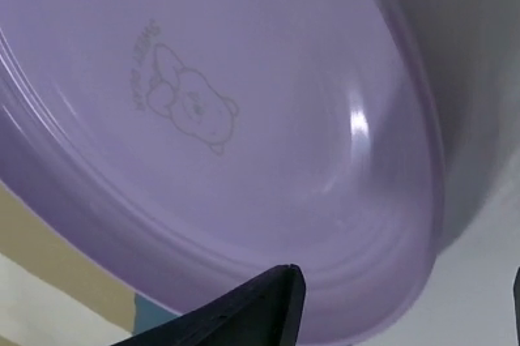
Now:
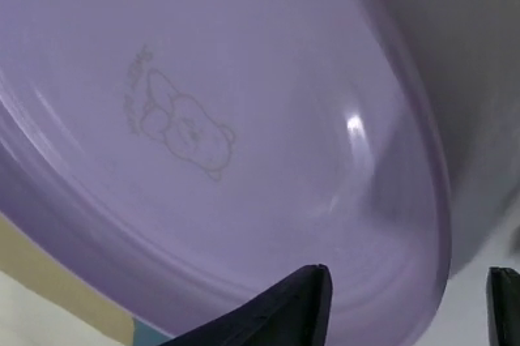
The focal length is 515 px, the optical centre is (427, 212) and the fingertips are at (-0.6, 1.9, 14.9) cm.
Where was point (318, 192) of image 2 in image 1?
[317, 168]
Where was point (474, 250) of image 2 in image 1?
[470, 216]
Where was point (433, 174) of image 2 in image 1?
[429, 142]
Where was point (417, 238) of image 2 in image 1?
[412, 209]
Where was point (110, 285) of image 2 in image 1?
[112, 261]
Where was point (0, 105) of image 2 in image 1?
[9, 80]
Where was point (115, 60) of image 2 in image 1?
[123, 35]
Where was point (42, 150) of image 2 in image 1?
[46, 123]
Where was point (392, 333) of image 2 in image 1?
[389, 300]
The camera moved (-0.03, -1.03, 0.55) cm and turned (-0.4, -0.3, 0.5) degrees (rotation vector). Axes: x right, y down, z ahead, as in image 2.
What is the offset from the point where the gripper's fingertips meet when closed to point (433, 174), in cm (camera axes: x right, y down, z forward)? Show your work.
In image 1: (429, 142)
Lens distortion: small
With the camera's turn undone = (429, 142) rotated by (0.4, 0.3, -0.5) degrees = (431, 138)
Parallax in y = 138 - 174 = -36 px
Pixels from centre = 138 - 212 = -74 px
Depth = (focal length * move down - pixels from centre * move ahead) / parallax = (515 * (-1.03) - (-74) * 0.55) / (-36) = (-530.45 - (-40.7)) / (-36) = -489.75 / (-36) = 13.6 cm
Right of the camera = (x - centre x) * depth / focal length = (433 - 427) * 13.6 / 515 = 0.2 cm
Down from the camera = (y - centre y) * depth / focal length = (174 - 212) * 13.6 / 515 = -1.0 cm
Offset = (right, down, depth) - fingertips = (0.2, -1.0, 13.6) - (-0.6, 1.9, 14.9) = (0.8, -2.9, -1.3) cm
Is that point where the fingertips would close? no
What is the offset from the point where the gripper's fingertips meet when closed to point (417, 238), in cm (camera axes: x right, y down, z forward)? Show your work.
In image 1: (412, 209)
Lens distortion: small
With the camera's turn undone = (412, 209) rotated by (0.4, 0.3, -0.5) degrees = (415, 206)
Parallax in y = 206 - 238 = -32 px
Pixels from centre = 206 - 212 = -6 px
Depth = (focal length * move down - pixels from centre * move ahead) / parallax = (515 * (-1.03) - (-6) * 0.55) / (-32) = (-530.45 - (-3.3)) / (-32) = -527.15 / (-32) = 16.5 cm
Right of the camera = (x - centre x) * depth / focal length = (417 - 427) * 16.5 / 515 = -0.3 cm
Down from the camera = (y - centre y) * depth / focal length = (238 - 212) * 16.5 / 515 = 0.8 cm
Offset = (right, down, depth) - fingertips = (-0.3, 0.8, 16.5) - (-0.6, 1.9, 14.9) = (0.3, -1.1, 1.6) cm
Is that point where the fingertips would close? no
